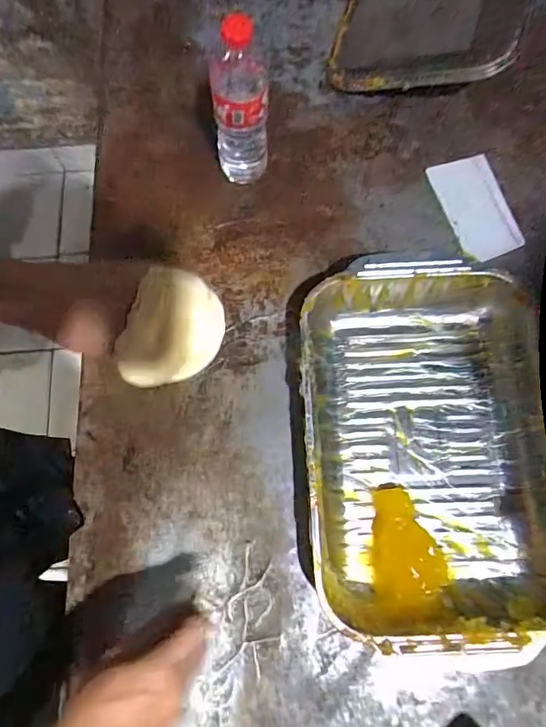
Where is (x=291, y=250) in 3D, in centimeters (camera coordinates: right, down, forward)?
(2.6, -15.8, 67.6)

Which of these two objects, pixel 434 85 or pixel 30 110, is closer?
pixel 434 85

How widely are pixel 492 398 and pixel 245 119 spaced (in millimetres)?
456

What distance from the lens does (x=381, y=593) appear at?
0.527 meters

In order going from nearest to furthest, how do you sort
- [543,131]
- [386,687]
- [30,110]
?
[386,687] < [543,131] < [30,110]

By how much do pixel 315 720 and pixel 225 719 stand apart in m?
0.097

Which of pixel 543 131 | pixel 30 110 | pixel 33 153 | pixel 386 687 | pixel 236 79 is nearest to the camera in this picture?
pixel 386 687

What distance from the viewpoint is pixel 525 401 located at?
1.970 feet

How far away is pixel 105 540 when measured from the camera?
56.7 cm

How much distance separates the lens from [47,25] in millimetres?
1148

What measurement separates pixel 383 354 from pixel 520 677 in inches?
15.40

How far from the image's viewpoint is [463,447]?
598 mm

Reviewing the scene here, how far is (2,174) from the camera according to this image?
166.8 cm

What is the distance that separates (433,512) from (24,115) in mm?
1563

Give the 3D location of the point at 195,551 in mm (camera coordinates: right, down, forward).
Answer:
(-90, 220, 569)

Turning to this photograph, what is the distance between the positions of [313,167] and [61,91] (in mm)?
994

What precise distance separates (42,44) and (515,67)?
1114 millimetres

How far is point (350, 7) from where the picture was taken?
2.501 ft

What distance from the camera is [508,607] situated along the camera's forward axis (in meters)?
0.520

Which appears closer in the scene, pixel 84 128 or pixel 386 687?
pixel 386 687

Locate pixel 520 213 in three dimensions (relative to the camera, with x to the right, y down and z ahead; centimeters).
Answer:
(38.2, -23.1, 74.8)

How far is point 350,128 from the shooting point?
0.735m
